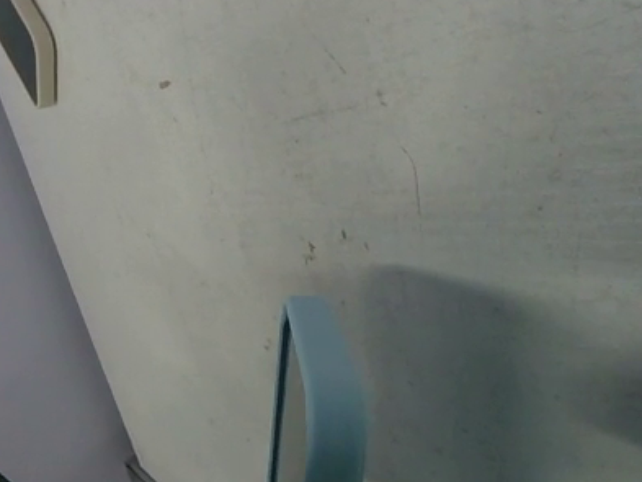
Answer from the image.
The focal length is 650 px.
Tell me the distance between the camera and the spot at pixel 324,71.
approx. 16.9 cm
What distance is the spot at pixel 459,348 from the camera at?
approx. 17.8 cm
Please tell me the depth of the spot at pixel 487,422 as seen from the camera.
approx. 18.3 cm
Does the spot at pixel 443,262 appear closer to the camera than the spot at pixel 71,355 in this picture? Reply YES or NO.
YES
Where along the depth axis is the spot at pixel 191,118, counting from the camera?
approx. 24.1 cm
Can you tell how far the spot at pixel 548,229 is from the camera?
approx. 13.7 cm
